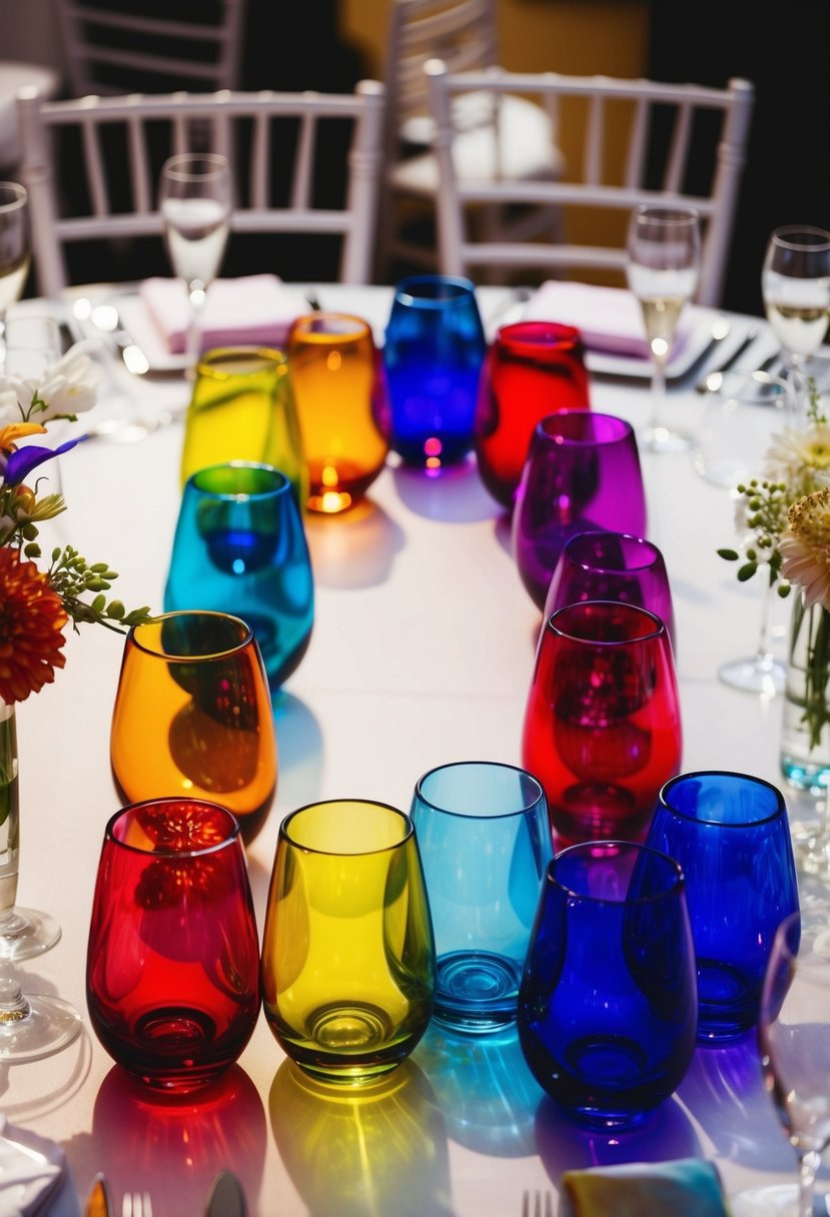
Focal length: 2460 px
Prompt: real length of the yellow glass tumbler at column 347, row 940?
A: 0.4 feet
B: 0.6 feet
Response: A

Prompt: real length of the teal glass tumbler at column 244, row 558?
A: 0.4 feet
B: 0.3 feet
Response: A

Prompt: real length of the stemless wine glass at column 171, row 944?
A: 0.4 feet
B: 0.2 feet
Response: A

